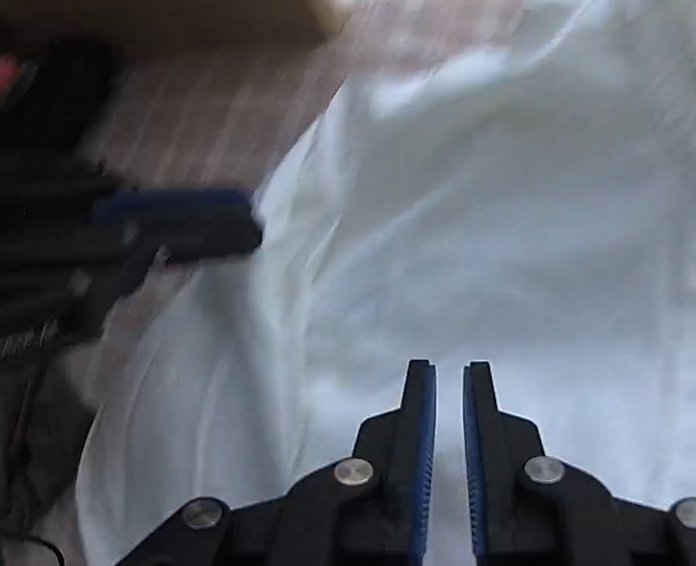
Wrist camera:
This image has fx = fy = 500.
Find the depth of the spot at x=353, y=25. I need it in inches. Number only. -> 12.0
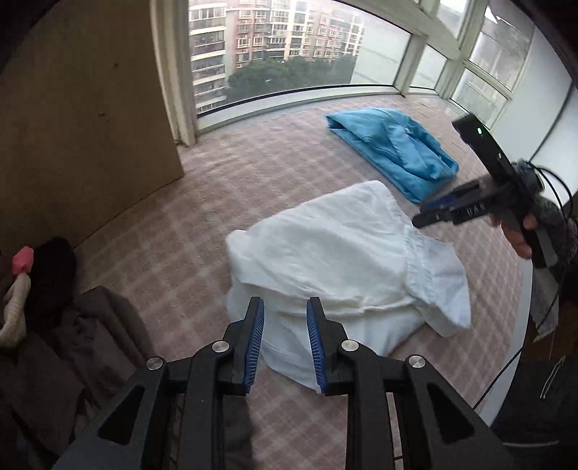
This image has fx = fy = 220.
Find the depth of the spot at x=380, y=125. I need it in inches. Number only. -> 14.9
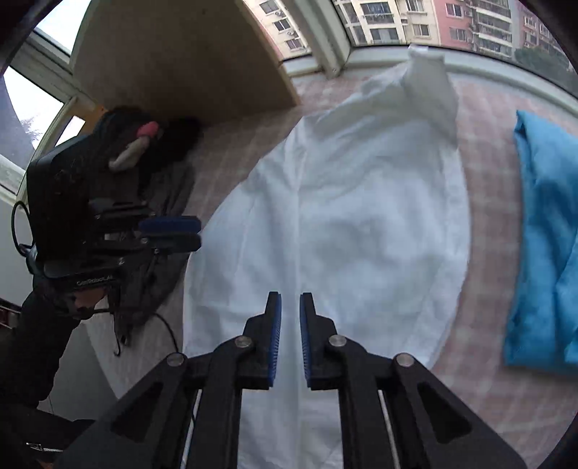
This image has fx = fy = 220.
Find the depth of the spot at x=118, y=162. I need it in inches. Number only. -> 12.8
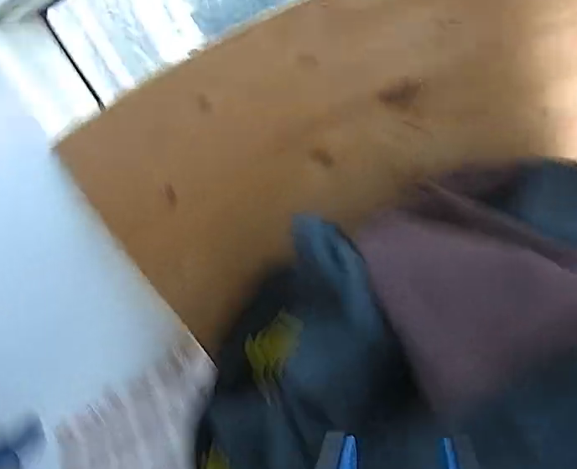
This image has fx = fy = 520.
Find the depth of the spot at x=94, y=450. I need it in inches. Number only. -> 21.7
